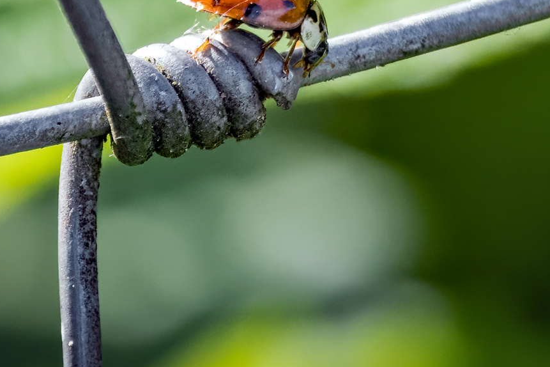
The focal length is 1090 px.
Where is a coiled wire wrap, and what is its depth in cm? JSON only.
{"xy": [206, 89], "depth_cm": 5.5}
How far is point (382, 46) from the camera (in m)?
0.06
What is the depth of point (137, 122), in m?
0.05
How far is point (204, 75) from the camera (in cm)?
5.5
